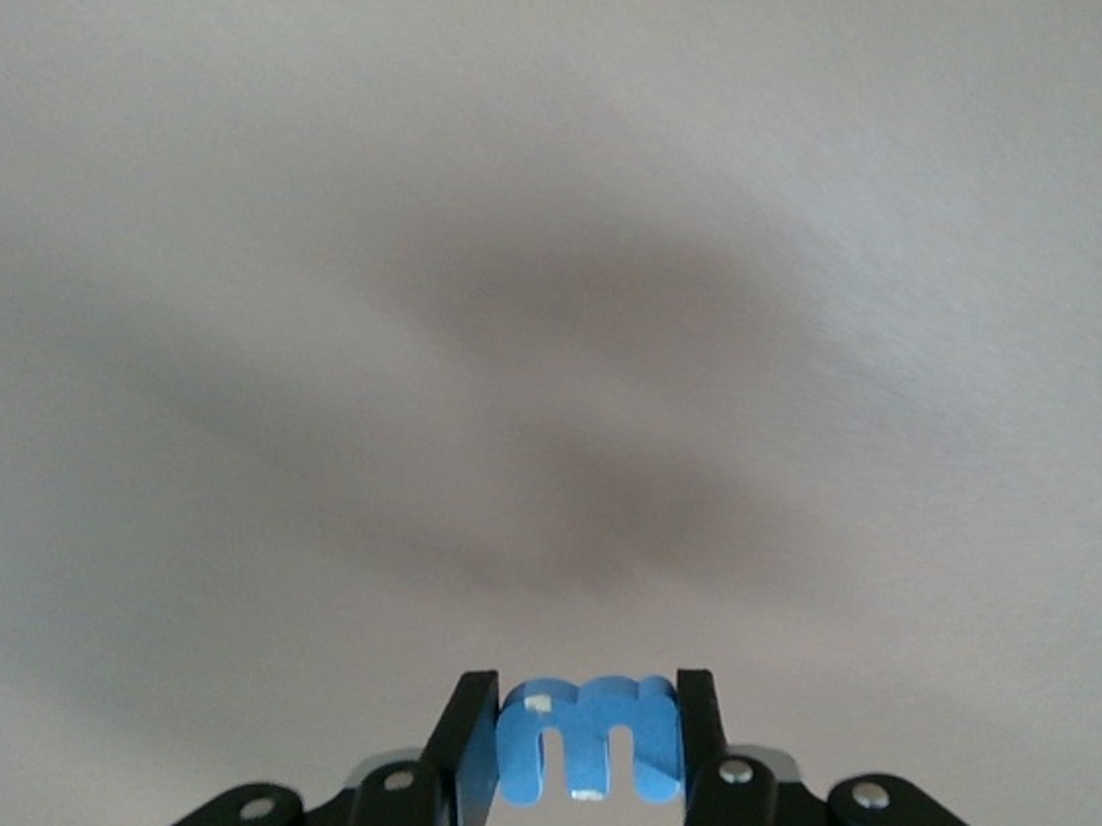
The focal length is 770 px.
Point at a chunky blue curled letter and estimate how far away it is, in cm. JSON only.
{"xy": [588, 710], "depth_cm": 14.3}
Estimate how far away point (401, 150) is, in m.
0.21
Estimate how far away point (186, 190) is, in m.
0.22
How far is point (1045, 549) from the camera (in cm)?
22.0
